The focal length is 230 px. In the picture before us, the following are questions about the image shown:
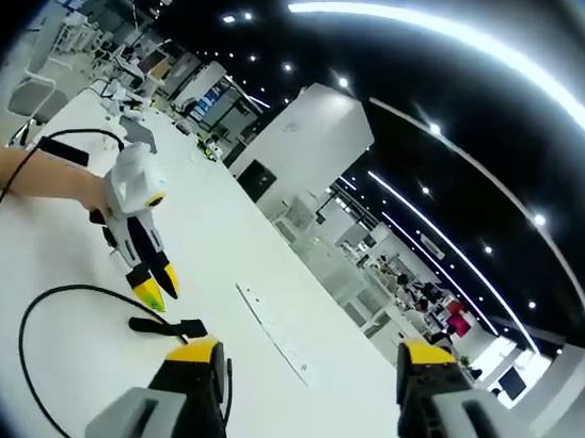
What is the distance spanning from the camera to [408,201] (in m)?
4.41

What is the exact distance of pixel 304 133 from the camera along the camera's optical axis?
3157 mm

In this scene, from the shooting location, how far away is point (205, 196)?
84.9cm

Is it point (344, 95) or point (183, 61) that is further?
point (183, 61)

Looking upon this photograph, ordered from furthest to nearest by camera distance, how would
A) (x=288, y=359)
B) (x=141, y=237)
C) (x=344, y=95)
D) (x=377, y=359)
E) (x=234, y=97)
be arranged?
1. (x=234, y=97)
2. (x=344, y=95)
3. (x=377, y=359)
4. (x=288, y=359)
5. (x=141, y=237)

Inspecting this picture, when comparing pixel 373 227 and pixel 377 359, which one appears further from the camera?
pixel 373 227

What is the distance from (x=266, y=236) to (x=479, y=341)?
655.3cm

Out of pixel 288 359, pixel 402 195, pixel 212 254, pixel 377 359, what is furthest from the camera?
pixel 402 195

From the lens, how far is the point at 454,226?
380.8 cm

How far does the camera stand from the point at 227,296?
0.46 m

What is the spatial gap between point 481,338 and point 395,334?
4.83 metres

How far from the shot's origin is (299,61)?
3480 mm

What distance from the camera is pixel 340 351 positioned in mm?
602

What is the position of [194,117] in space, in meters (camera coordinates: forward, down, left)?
(4.951, -2.612, 2.512)

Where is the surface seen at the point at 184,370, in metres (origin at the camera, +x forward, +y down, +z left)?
(0.065, 0.057, 0.044)

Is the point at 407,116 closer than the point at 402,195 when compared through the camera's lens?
Yes

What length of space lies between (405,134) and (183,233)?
3.77 m

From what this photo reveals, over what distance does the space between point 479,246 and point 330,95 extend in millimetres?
4065

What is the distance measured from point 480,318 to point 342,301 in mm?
5984

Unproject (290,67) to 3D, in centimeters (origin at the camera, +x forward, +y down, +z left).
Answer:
(382.2, -309.3, 8.8)

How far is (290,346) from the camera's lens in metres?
0.46

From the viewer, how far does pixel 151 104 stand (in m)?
1.21

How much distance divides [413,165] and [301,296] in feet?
12.82
